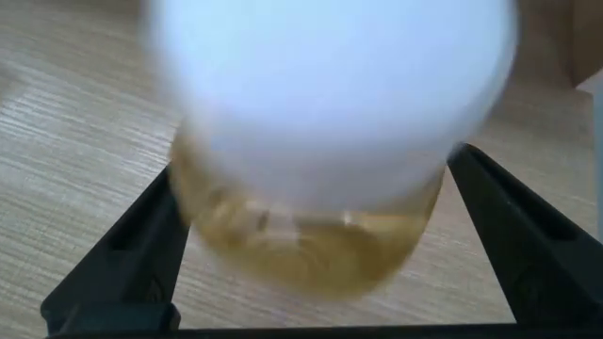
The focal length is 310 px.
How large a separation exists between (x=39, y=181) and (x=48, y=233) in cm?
3.8

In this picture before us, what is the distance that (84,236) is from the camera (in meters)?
0.19

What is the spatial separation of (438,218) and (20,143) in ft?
0.96

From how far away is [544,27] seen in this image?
0.28 metres

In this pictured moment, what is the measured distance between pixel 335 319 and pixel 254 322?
0.05 metres

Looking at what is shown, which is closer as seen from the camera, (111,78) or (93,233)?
(93,233)

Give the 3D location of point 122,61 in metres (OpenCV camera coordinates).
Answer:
(-0.144, -0.085, 0.245)

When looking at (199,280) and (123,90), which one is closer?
(199,280)

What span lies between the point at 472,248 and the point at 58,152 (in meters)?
0.29

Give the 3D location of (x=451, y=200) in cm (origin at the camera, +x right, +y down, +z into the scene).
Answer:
(10.1, 2.2, 21.1)

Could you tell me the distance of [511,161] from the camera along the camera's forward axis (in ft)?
0.74

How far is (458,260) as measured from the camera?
198mm

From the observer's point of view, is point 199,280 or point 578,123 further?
point 578,123

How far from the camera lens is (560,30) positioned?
0.919 feet

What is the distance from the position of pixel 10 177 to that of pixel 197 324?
161mm

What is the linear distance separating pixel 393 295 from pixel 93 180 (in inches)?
8.17

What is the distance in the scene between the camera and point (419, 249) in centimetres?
19.9

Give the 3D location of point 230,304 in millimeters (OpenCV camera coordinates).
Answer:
(-43, 80, 180)

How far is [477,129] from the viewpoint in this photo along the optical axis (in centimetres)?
23.3

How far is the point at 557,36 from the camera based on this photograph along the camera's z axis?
0.28 meters

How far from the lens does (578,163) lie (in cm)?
23.0
